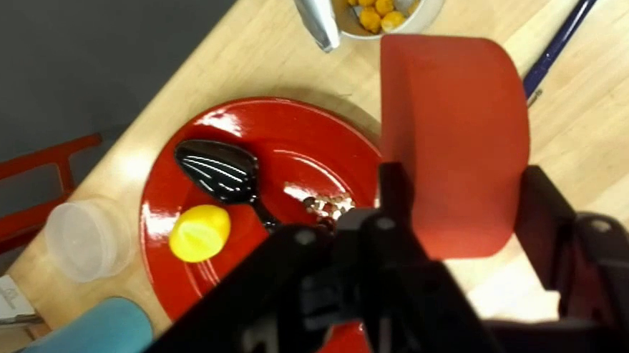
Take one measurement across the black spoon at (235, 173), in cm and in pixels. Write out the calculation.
True span: about 5.4 cm
Endpoints: (219, 202), (248, 151)
Span in the image = sqrt((248 - 219)^2 + (202 - 151)^2) = 59 px
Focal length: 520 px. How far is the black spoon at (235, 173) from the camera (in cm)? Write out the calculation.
Depth = focal length * true span / span in the image = 520 * 5.4 / 59 = 47.6 cm
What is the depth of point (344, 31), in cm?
37.9
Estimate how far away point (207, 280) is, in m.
0.51
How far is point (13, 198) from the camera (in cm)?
206.6
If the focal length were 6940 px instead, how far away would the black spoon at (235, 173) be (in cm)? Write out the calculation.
Depth = focal length * true span / span in the image = 6940 * 5.4 / 59 = 635.2 cm
